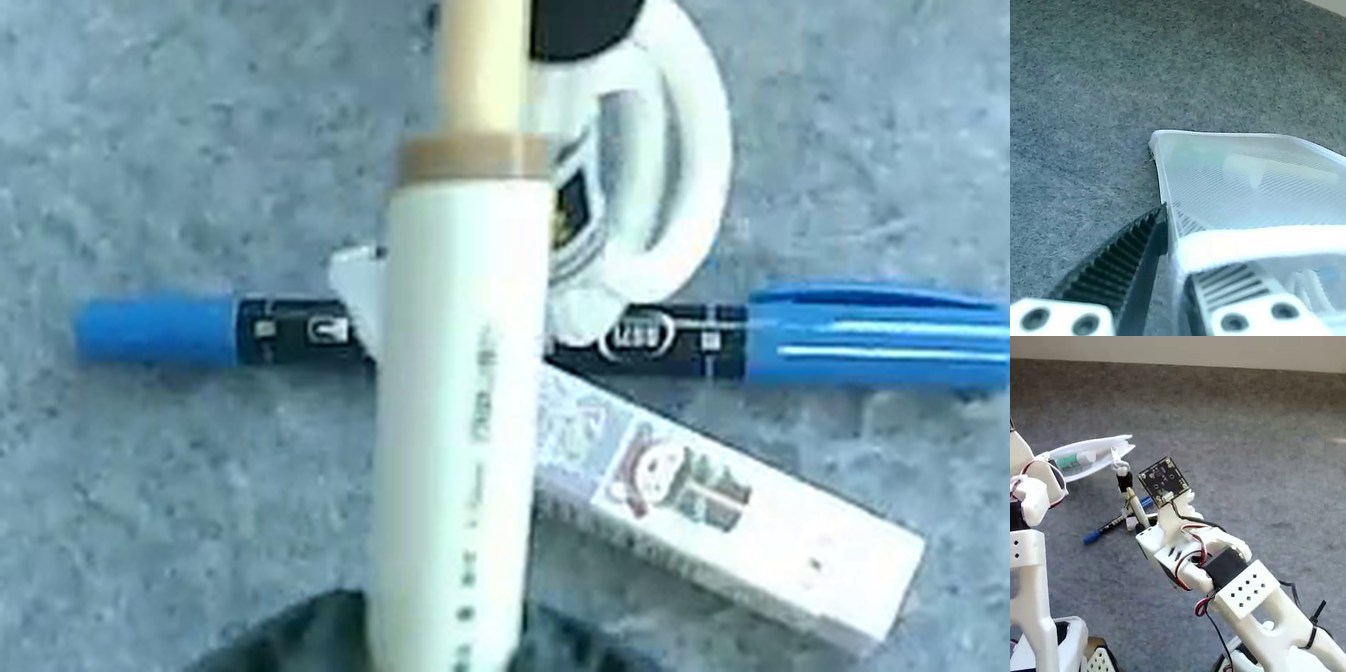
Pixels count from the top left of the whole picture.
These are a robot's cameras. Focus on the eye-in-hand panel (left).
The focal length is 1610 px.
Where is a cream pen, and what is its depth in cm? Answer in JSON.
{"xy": [464, 374], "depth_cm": 11.4}
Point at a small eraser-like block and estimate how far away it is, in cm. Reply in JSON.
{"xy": [742, 513], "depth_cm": 22.4}
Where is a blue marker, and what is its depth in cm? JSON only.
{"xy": [817, 338], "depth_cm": 23.8}
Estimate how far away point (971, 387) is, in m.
0.238
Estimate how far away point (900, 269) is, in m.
0.252
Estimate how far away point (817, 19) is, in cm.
26.8
